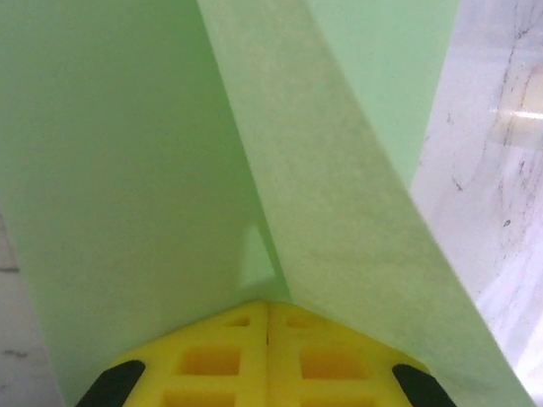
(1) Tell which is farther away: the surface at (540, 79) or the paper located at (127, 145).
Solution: the surface at (540, 79)
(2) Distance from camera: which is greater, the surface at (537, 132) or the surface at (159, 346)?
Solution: the surface at (537, 132)
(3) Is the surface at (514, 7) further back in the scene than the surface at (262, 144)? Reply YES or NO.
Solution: YES
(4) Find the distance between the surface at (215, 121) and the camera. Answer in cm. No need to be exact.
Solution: approximately 6 cm
